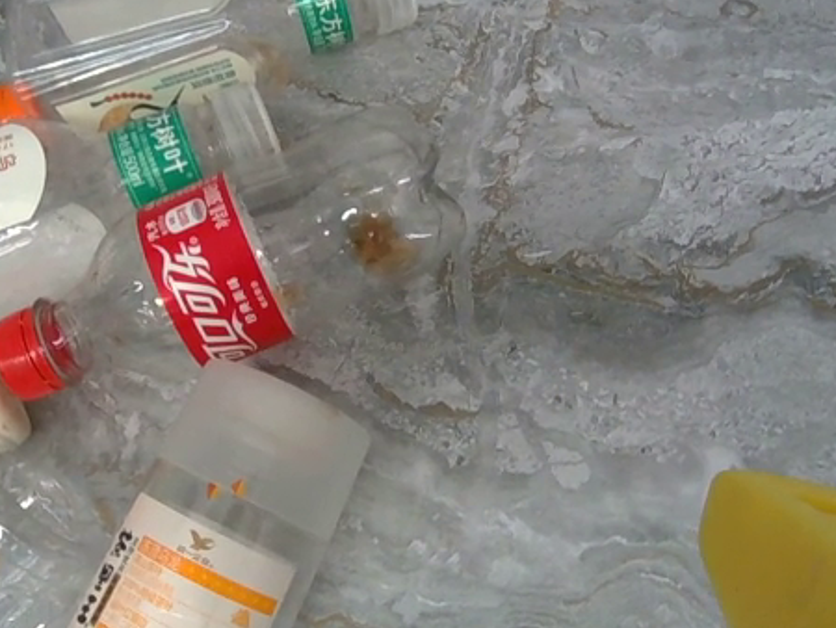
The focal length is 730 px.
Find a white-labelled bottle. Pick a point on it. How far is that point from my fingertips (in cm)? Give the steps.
Where the fingertips would meet: pixel (346, 513), depth ≈ 9.3 cm
White-labelled bottle: pixel (197, 589), depth ≈ 18.1 cm
Forward = object depth - fingertip depth = 18.1 - 9.3 = 8.8 cm
Right of the fingertips ≈ -3.6 cm
Down from the fingertips ≈ 5.3 cm
Total distance = √(forward² + right² + down²) = √(8.8² + (-3.6)² + 5.3²) = 10.9 cm
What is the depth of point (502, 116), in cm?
29.7
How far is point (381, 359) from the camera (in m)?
0.26
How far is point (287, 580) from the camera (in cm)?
19.2
